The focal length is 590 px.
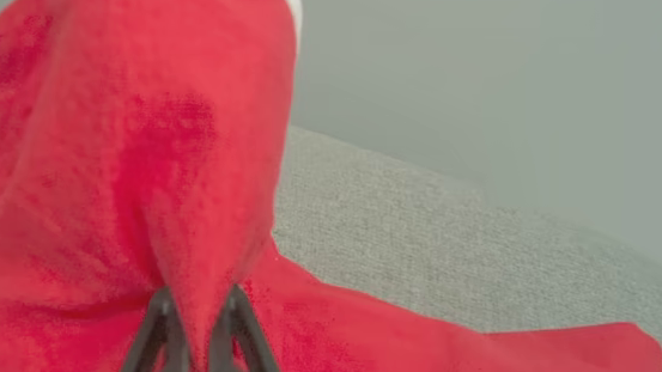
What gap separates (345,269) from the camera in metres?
0.283

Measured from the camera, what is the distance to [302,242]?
0.933ft

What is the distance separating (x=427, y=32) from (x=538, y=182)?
0.223 metres

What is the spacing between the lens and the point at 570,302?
1.106ft

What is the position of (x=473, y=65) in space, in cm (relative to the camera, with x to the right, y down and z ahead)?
(12.6, -10.9, 61.2)

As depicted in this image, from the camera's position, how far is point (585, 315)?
33.5 centimetres

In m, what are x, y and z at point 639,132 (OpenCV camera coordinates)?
(0.285, -0.047, 0.656)

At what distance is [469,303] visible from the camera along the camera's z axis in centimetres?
30.3

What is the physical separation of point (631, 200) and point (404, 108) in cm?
26.6

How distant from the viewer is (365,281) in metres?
0.283

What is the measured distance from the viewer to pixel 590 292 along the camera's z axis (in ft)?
1.156

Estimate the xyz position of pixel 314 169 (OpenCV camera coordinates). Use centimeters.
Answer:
(-0.9, -0.9, 32.8)

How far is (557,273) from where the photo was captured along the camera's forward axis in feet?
1.156

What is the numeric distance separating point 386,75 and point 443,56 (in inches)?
2.09

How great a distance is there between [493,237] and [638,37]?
0.329 metres

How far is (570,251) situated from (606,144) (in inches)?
13.09

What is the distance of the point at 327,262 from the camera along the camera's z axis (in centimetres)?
28.2
